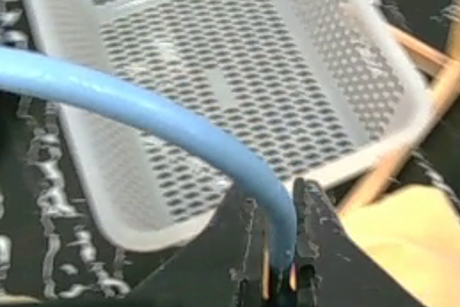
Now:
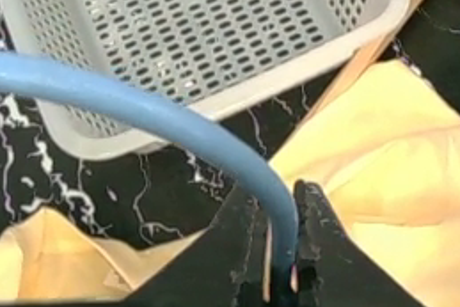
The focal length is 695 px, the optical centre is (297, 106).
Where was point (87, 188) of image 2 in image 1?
[126, 277]
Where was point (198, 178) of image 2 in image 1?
hidden
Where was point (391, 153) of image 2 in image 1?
[412, 254]
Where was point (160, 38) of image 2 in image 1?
hidden
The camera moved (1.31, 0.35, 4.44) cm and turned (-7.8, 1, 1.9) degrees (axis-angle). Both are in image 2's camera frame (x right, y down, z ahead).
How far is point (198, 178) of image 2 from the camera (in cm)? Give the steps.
In image 1: hidden, so can't triangulate
Depth by eye ≈ 54.0 cm
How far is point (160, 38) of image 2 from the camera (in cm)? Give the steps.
In image 1: hidden, so can't triangulate
Depth by eye ≈ 58.8 cm
